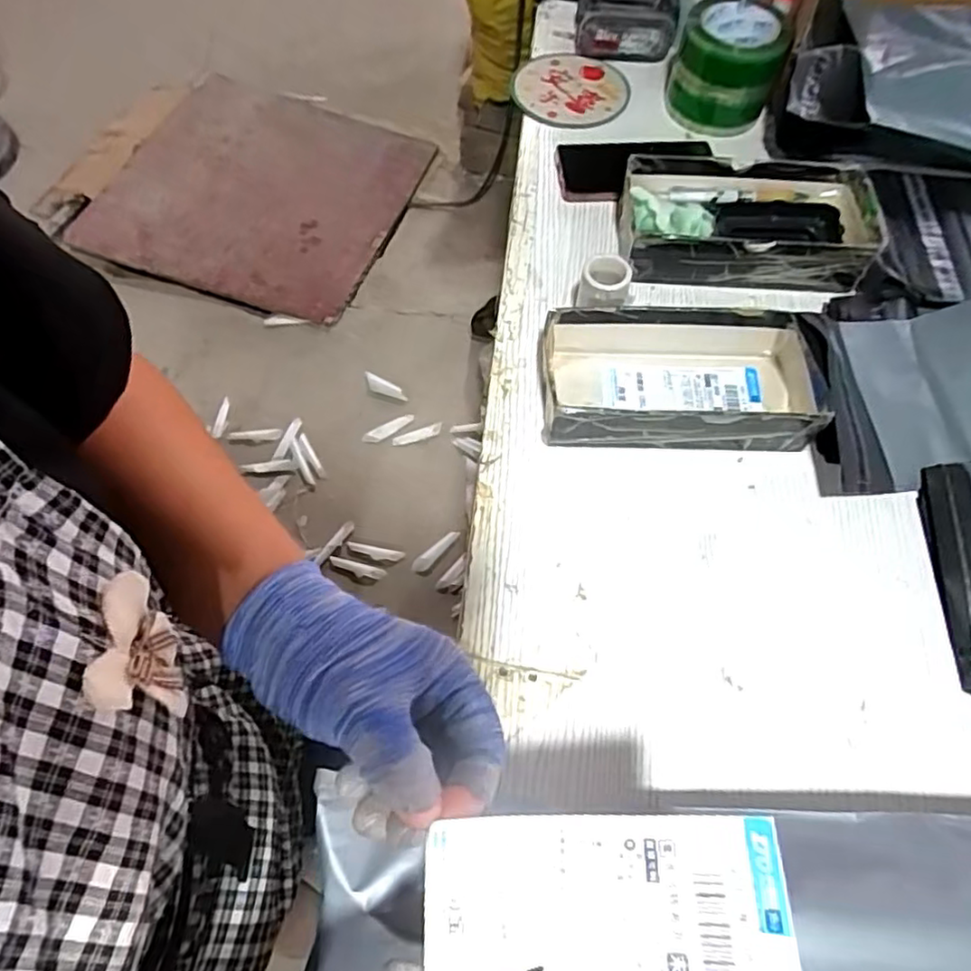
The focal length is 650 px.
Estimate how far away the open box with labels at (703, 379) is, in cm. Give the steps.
Opposite edges: (540, 375), (819, 382)
Actual size ≈ 23.1 cm
Size in pixels = √((819 - 540)² + (382 - 375)²) = 279 px
Depth = focal length · actual size / size in pixels = 650 · 23.1 / 279 = 53.8 cm
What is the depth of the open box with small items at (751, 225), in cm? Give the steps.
Opposite edges: (617, 216), (885, 233)
Actual size ≈ 25.6 cm
Size in pixels = √((885 - 617)² + (233 - 216)²) = 269 px
Depth = focal length · actual size / size in pixels = 650 · 25.6 / 269 = 61.9 cm
